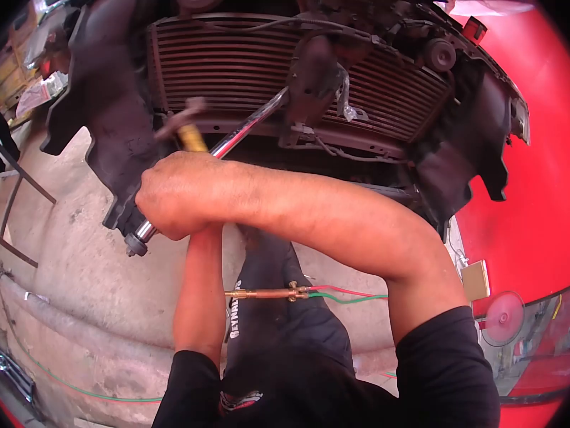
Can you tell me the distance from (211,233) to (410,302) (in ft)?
0.917

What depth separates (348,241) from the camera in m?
0.186

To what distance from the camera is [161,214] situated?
0.190 m

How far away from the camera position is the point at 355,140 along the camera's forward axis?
516mm

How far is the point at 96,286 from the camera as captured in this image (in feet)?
2.478

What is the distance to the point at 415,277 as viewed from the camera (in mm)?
174

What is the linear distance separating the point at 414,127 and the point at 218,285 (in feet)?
1.865

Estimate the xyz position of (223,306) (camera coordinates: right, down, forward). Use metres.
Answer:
(-0.105, 0.156, 0.336)

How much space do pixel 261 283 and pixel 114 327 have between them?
831 millimetres

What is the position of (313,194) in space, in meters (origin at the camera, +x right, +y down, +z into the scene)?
(0.024, -0.017, 0.184)

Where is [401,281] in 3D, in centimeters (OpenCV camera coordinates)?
(12.0, 6.8, 19.3)

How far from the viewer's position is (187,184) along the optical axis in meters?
0.184

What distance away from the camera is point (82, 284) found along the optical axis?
2.423ft

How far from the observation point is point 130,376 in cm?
59.5

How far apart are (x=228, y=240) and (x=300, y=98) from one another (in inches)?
30.42

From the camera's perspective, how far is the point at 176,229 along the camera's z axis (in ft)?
0.660

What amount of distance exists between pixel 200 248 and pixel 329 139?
1.292ft
